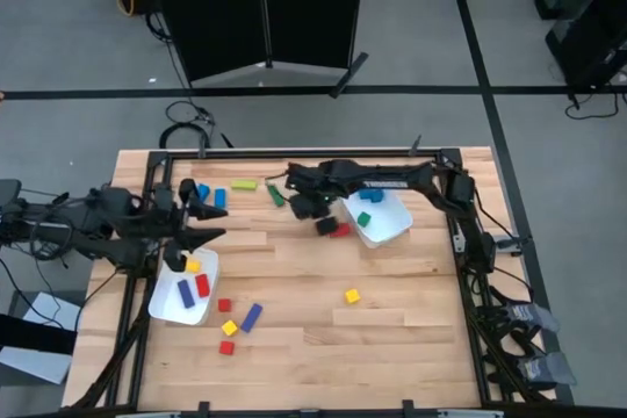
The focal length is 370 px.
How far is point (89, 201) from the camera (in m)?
0.625
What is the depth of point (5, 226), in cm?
74.3
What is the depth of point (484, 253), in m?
0.890
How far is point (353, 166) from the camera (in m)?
0.805
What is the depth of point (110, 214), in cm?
61.4
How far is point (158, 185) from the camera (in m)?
0.664
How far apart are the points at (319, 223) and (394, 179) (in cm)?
26.8
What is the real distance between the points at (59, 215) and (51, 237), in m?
0.156
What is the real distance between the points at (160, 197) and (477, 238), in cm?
69.1
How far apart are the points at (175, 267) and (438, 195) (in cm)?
50.9
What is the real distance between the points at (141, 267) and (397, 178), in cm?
65.4
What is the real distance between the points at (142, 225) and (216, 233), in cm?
13.8
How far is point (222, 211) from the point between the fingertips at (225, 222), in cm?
2.3
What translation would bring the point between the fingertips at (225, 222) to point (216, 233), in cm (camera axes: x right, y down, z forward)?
-1.3, 2.1, -1.9
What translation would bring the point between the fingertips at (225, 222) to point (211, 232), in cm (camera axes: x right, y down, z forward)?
-2.1, 1.8, -2.5
